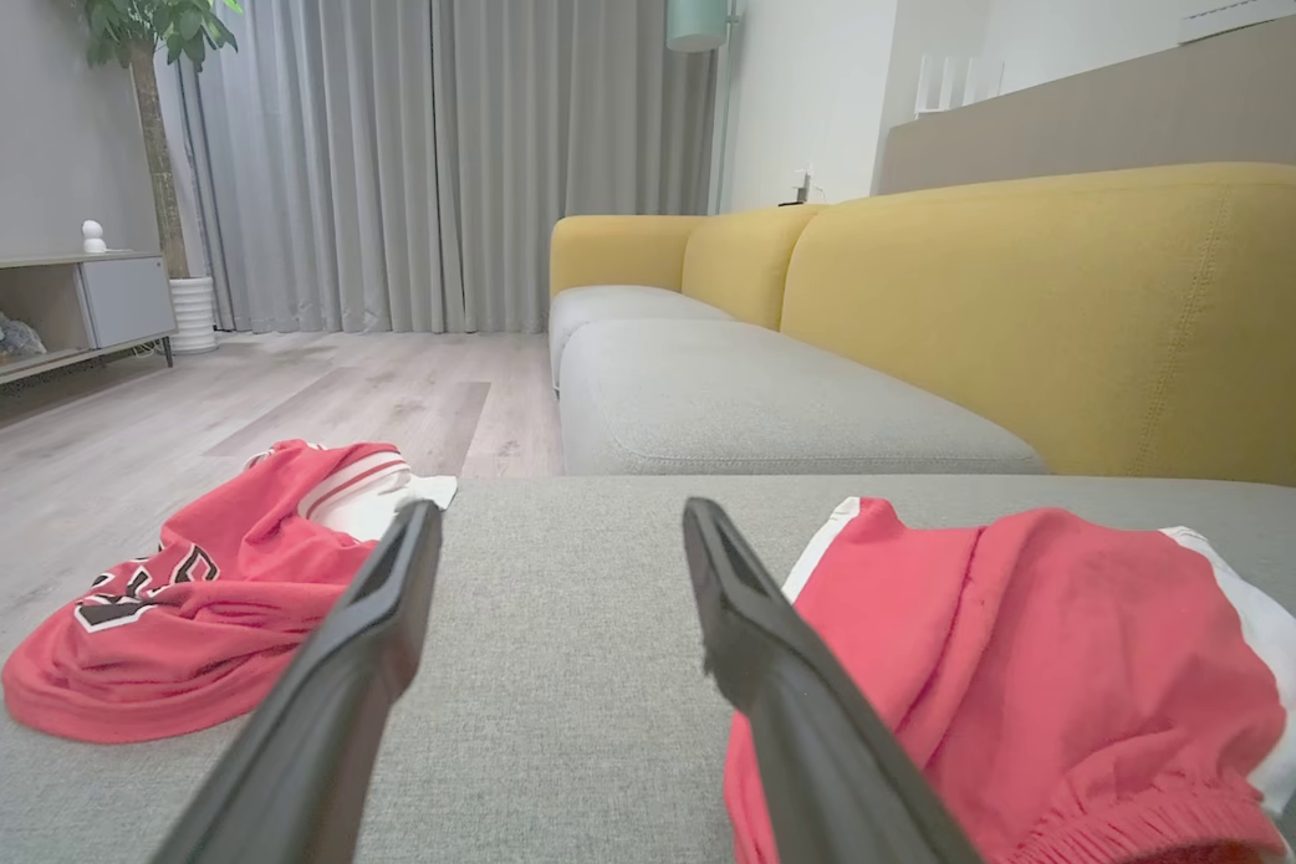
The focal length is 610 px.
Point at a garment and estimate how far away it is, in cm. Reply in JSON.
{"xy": [154, 660], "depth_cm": 24.9}
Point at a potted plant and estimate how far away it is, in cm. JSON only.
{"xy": [127, 35], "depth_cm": 257.6}
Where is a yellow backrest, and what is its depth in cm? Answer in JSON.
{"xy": [1116, 306], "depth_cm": 69.3}
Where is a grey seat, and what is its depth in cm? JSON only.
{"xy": [695, 395], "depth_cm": 84.9}
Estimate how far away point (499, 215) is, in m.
3.579
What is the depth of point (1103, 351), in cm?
70.6
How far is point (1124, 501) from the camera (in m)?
0.470
